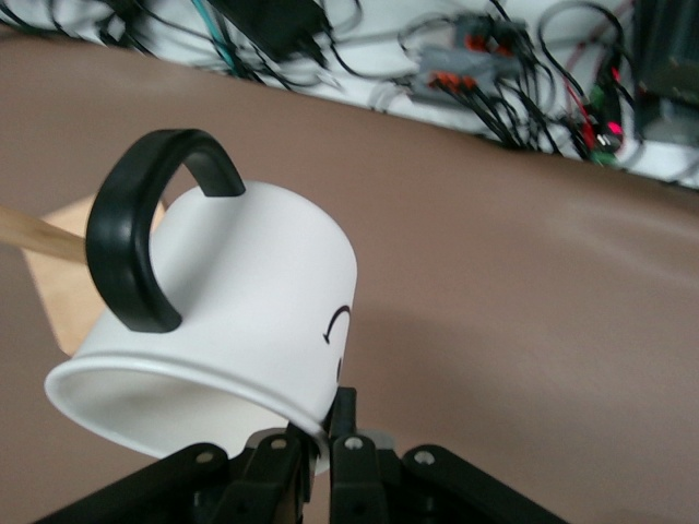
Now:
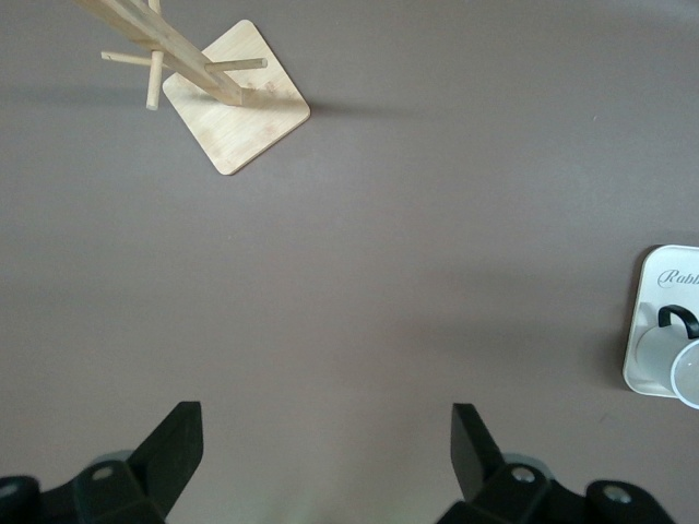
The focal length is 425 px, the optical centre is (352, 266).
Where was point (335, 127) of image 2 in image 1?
hidden
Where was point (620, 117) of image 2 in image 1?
[567, 358]
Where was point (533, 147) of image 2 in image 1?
[466, 380]
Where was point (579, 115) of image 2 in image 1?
[520, 348]
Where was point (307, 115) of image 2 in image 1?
hidden
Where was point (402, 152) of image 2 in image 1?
hidden
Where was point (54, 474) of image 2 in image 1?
out of view
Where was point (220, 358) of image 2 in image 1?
out of view
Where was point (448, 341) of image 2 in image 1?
out of view
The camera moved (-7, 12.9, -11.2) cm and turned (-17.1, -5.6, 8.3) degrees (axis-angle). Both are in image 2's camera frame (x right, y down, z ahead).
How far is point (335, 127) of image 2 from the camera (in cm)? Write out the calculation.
In image 1: hidden, so can't triangulate
Depth by eye ≈ 60.5 cm
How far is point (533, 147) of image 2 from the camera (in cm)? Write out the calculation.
In image 1: (466, 380)
Lens distortion: small
With the camera's turn undone = (466, 380) rotated by (17.1, 5.6, -8.3) degrees = (514, 232)
Shift in y = 232 − 147 = 85 px
Pixels from centre = 232 − 266 = -34 px
Depth = (focal length × move down − pixels from centre × move ahead) / shift = (425 × 12.9 − (-34) × (-11.2)) / 85 = (5482.5 − 380.8) / 85 = 5101.7 / 85 = 60.0 cm
